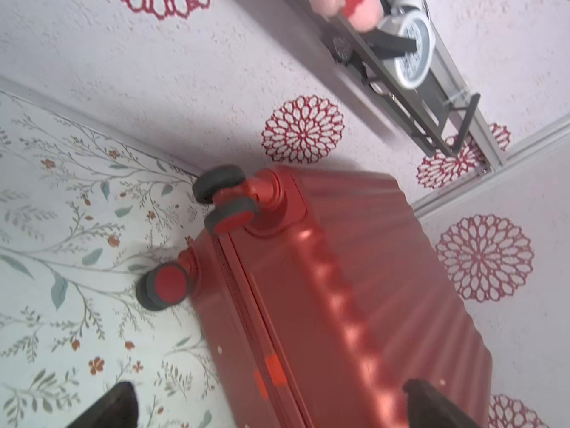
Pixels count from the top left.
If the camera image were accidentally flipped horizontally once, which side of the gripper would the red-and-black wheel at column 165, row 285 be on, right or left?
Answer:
right
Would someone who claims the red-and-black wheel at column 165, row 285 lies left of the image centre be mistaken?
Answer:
no
